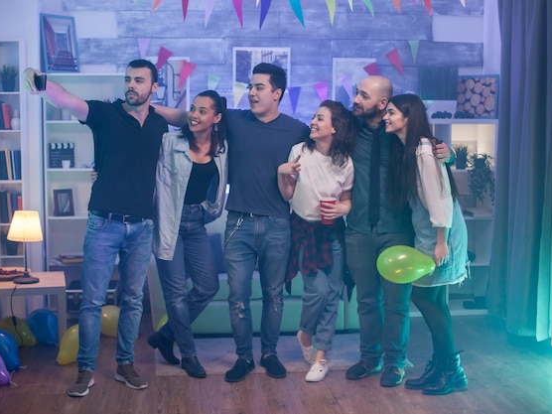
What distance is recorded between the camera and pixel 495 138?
5801 mm

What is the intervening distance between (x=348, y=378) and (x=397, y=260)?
82cm

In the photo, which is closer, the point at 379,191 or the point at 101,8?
the point at 379,191

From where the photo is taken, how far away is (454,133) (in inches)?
234

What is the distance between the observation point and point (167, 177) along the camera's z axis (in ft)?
13.0

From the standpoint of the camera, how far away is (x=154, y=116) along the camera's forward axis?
3.95 m

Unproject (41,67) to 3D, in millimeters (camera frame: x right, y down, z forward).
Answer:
(-1691, -1008, 5738)

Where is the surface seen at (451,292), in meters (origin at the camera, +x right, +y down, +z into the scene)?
(1.33, 0.65, 6.06)

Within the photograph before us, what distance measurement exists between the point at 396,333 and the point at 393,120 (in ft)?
3.55

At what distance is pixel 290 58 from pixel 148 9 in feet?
3.73

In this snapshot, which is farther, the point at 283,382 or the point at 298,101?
the point at 298,101

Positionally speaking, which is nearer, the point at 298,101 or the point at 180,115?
the point at 180,115

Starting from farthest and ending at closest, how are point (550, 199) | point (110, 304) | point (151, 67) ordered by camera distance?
point (110, 304)
point (550, 199)
point (151, 67)

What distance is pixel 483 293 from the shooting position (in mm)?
5953

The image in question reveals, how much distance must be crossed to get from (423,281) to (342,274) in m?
0.46

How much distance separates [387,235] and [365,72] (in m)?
2.53

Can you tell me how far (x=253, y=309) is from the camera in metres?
4.96

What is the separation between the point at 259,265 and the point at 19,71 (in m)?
2.49

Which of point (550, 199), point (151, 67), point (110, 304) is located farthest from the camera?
point (110, 304)

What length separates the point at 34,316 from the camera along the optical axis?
16.2 ft

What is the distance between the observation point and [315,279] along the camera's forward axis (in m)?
4.10

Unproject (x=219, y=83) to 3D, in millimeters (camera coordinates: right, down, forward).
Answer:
(-427, -938, 6079)

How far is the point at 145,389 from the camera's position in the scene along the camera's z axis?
13.1 ft
